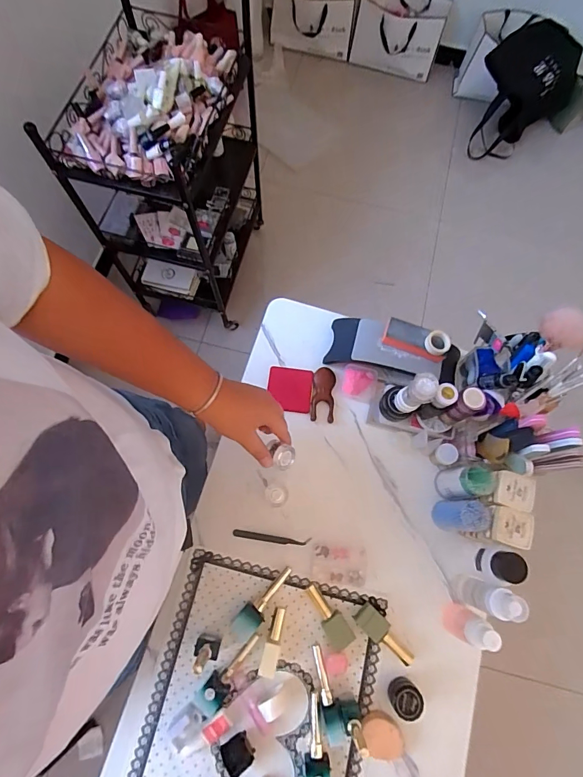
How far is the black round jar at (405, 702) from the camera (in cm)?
53.0
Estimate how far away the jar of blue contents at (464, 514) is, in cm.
57.3
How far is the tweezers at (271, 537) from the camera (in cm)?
59.4
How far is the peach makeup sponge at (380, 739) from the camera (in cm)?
51.7
